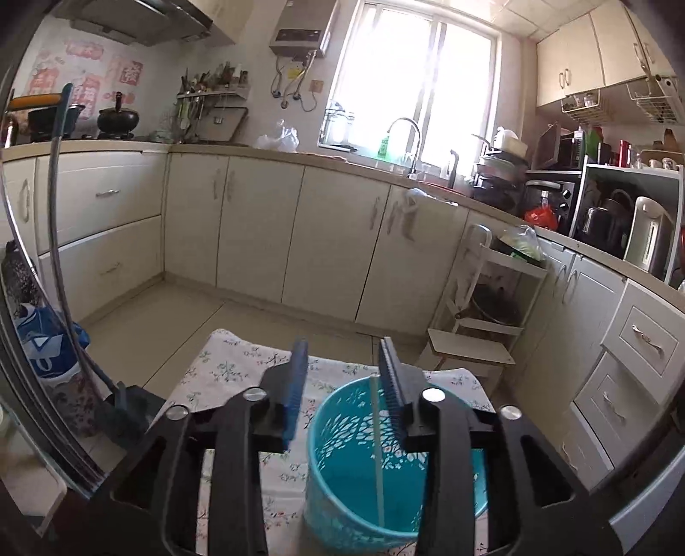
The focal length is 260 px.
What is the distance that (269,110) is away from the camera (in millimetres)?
1422

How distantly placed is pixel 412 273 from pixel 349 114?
109.4cm

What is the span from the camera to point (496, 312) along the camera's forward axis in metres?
0.995

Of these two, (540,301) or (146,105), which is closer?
(540,301)

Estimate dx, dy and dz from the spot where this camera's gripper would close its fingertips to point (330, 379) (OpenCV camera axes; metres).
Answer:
(-0.016, 0.123, 0.262)

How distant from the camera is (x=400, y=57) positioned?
4.259 feet

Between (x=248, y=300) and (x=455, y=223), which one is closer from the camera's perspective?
(x=455, y=223)

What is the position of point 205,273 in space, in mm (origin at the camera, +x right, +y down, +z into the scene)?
(-711, -24, 1265)

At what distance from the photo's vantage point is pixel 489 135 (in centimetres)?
139.1

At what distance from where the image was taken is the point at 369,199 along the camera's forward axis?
3.533ft

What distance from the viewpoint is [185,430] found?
0.057m

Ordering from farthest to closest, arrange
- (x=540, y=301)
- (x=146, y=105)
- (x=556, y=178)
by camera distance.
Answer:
(x=146, y=105) → (x=556, y=178) → (x=540, y=301)

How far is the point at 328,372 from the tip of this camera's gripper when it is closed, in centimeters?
29.9

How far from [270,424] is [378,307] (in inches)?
47.13

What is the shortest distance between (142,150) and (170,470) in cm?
132.9

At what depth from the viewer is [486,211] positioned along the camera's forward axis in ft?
3.405

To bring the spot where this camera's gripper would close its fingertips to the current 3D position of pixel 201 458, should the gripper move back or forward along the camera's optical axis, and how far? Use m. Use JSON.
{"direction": "back", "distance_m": 0.071}

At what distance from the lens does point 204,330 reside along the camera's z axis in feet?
3.451

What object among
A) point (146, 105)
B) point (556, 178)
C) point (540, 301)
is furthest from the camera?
point (146, 105)

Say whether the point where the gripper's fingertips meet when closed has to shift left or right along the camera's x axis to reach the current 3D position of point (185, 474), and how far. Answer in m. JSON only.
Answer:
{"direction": "left", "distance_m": 0.041}

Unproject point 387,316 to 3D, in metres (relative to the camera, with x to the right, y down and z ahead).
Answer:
(0.226, 0.187, 1.257)

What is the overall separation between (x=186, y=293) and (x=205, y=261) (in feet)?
0.732

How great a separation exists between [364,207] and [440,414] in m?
1.082

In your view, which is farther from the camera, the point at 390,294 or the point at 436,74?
the point at 436,74

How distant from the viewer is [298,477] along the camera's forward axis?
0.224 meters

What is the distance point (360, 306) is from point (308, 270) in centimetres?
30.4

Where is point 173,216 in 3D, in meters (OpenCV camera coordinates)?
(-0.880, -0.326, 1.159)
